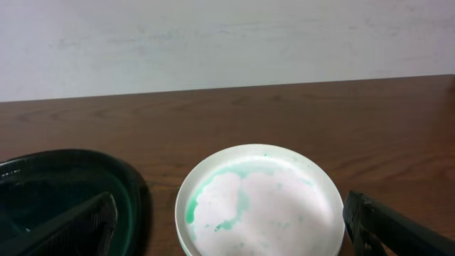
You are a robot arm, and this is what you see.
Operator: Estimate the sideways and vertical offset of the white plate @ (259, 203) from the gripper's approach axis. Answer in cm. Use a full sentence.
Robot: To line the gripper up with the white plate @ (259, 203) in its own frame, it should move 4.1 cm right and 13.2 cm down.
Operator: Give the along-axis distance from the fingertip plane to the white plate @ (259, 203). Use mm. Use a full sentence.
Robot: The gripper's remaining advance to be level with the white plate @ (259, 203) is 148 mm.
